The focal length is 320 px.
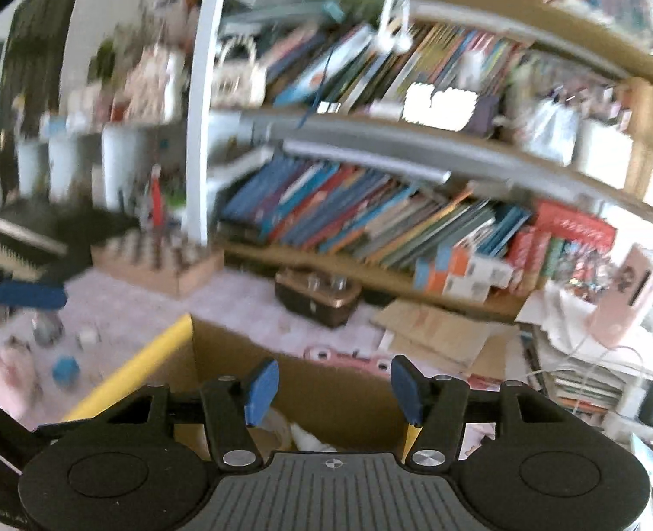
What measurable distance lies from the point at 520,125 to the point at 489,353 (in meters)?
0.375

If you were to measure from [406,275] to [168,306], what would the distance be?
1.475ft

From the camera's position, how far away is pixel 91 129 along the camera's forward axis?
72.6 centimetres

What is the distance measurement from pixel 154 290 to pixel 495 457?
602mm

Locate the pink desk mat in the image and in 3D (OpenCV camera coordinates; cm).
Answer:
[131, 307], at (-34.0, 6.8, 48.6)

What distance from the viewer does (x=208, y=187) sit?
2.073ft

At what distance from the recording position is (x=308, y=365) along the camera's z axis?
0.880 feet

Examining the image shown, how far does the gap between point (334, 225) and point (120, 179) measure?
69.9 centimetres

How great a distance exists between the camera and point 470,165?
58.1 cm

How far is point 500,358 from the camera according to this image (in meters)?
0.455

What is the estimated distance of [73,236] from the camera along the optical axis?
0.622 metres

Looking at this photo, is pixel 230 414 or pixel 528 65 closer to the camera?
pixel 230 414

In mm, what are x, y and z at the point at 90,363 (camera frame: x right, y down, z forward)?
(-335, 131, 351)

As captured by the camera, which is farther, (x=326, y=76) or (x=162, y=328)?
(x=326, y=76)

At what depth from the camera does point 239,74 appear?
518 mm

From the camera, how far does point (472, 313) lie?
1.832 feet

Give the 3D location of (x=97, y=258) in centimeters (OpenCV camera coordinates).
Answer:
(-49.7, -2.3, 57.4)
